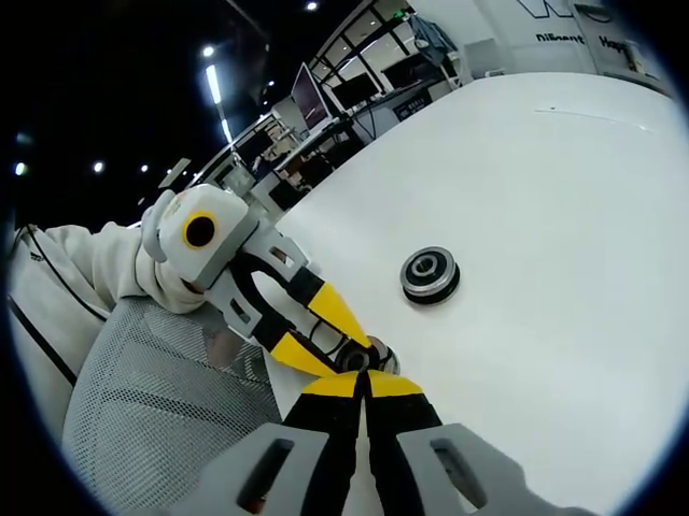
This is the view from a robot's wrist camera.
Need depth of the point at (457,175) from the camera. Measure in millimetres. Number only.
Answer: 242
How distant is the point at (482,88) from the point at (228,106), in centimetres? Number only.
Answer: 463.5
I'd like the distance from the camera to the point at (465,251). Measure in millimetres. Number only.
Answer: 165
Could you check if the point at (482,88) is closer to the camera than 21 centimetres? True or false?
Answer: False.
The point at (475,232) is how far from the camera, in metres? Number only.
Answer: 0.171
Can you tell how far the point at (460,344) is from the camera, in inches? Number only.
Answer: 4.8
